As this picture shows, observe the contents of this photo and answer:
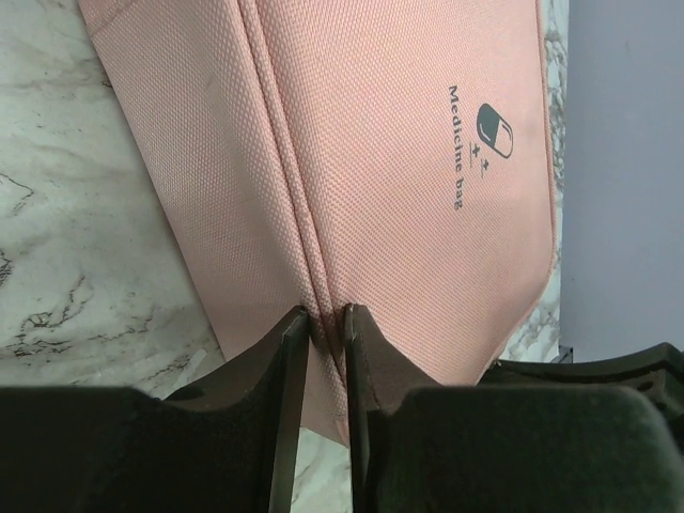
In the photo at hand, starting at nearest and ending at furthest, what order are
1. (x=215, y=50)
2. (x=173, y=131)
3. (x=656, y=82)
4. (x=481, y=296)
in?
1. (x=215, y=50)
2. (x=173, y=131)
3. (x=481, y=296)
4. (x=656, y=82)

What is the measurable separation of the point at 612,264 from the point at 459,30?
0.623m

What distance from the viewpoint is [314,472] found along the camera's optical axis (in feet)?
0.884

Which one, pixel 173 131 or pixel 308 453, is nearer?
pixel 173 131

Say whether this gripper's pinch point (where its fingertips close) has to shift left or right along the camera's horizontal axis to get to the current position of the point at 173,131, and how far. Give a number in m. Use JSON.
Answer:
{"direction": "left", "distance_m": 0.051}

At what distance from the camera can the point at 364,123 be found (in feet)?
0.457

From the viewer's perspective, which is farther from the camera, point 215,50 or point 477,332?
point 477,332

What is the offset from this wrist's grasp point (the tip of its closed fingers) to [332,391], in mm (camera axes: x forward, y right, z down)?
(2, 2, 28)

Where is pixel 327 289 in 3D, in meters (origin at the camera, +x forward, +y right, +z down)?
(0.137, -0.006, 0.009)

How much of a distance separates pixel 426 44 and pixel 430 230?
0.236ft

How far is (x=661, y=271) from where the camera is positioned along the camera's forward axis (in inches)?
24.54

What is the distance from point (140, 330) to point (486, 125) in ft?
0.606

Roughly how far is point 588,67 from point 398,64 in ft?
2.180

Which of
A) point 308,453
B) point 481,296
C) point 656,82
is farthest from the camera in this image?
point 656,82

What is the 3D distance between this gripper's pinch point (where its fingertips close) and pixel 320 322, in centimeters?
1.0

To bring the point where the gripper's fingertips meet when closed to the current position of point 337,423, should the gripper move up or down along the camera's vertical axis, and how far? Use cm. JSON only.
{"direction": "down", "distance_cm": 4.4}

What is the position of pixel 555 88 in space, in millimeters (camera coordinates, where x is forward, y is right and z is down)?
(607, 306, -254)

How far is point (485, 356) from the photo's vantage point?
0.715ft

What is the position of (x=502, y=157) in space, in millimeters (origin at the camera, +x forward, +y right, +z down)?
(215, 81, -54)

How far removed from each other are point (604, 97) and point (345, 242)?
0.692 m

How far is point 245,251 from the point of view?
5.81 inches

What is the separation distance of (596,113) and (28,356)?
762 mm

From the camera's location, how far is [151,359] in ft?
0.610

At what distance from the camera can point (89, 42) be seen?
0.526ft

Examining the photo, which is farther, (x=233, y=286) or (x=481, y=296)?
(x=481, y=296)

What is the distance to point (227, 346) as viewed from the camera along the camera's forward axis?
0.653 feet

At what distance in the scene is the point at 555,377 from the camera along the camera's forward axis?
23.8 centimetres
